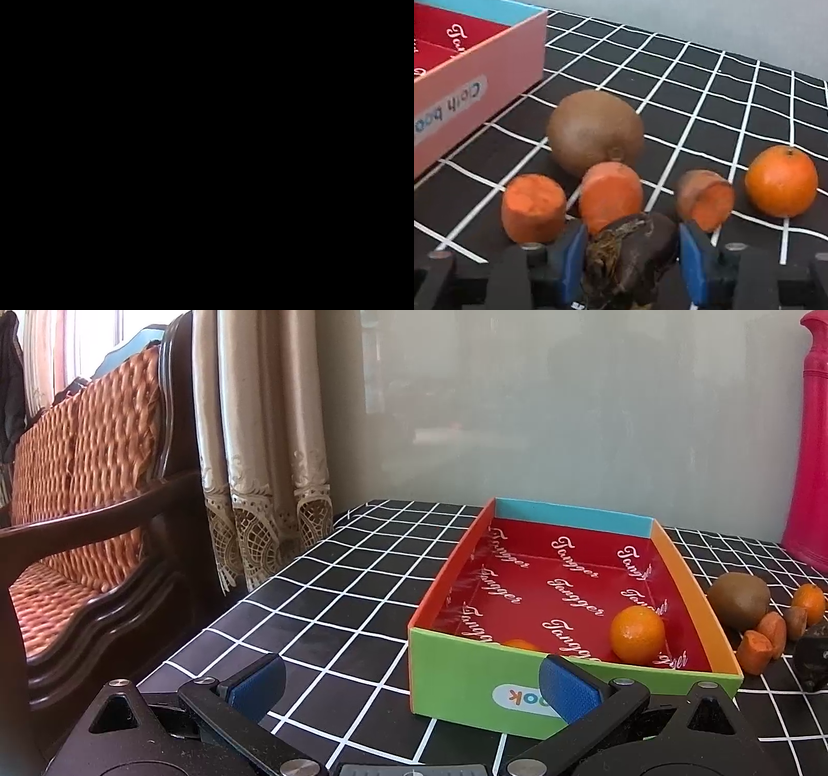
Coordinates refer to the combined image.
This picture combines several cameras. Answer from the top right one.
I want the one farther from the camera, the tangerine at 781,180 or the dark wrinkled fruit at 628,267. tangerine
Find the true width of the kiwi at 595,131. Give it in m. 0.052
